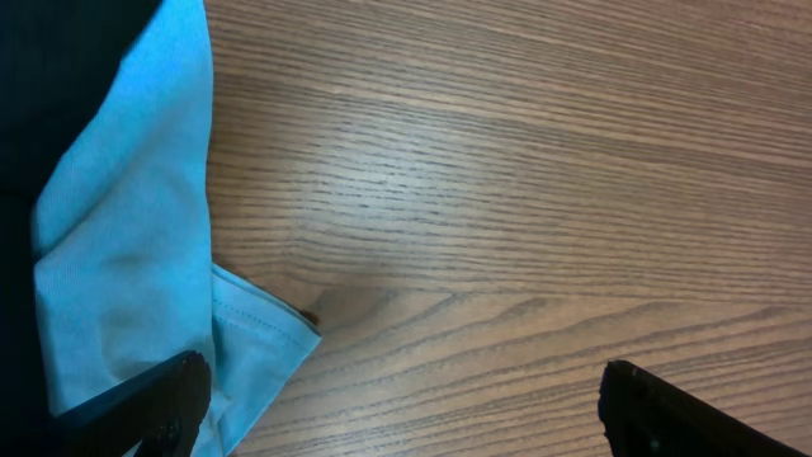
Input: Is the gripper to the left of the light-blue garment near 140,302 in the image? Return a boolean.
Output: False
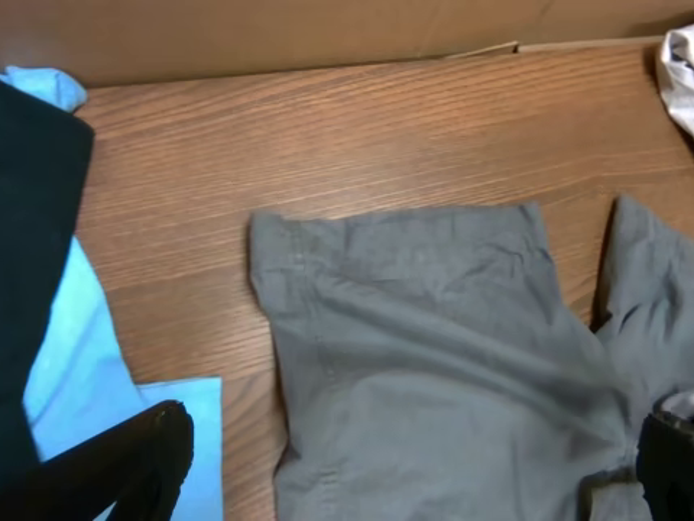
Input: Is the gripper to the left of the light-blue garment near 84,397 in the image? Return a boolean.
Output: False
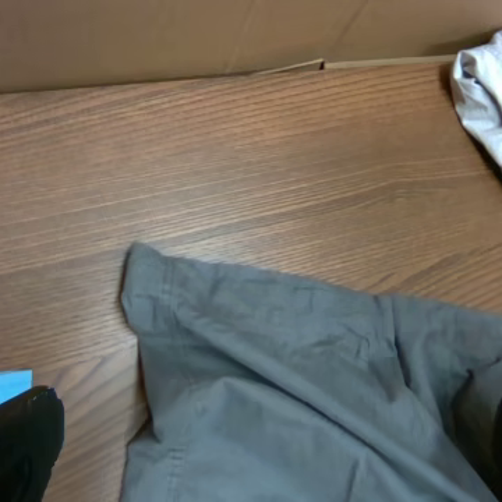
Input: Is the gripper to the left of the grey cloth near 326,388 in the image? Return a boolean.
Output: True
